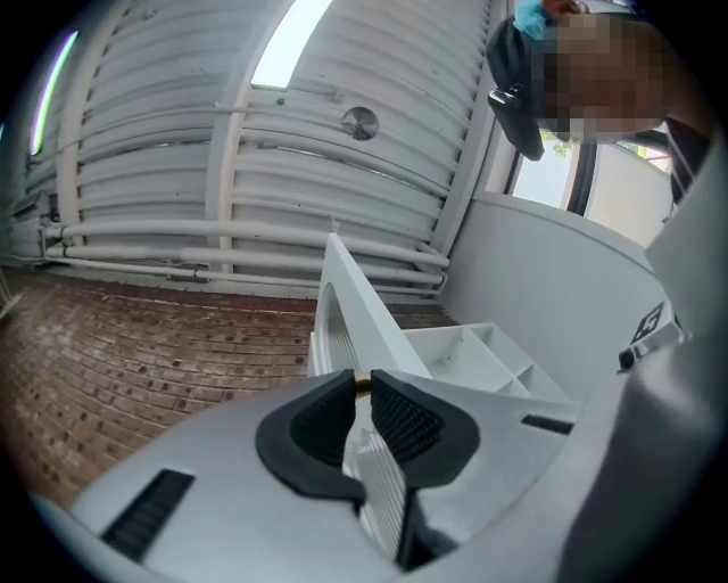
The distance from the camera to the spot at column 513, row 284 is 100.9 centimetres.
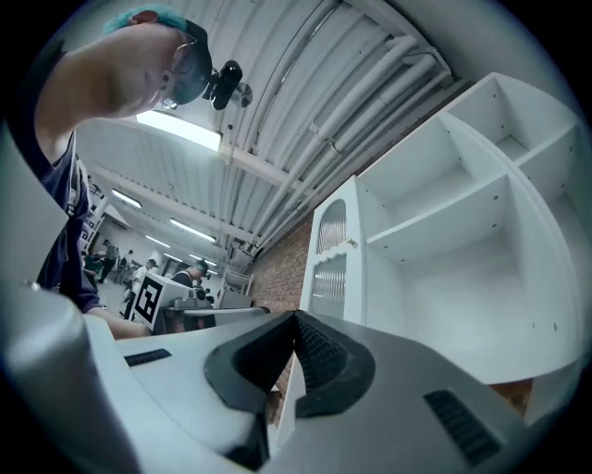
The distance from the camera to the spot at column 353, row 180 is 52.1 centimetres.
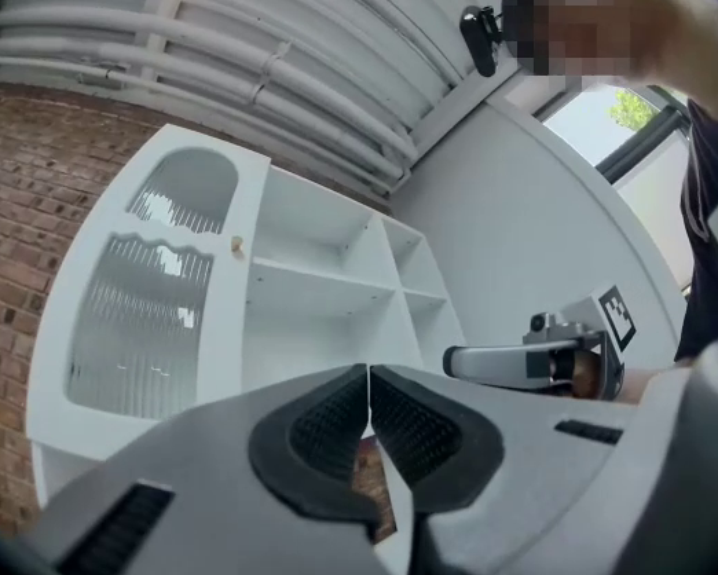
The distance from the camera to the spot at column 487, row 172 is 95.7 centimetres.
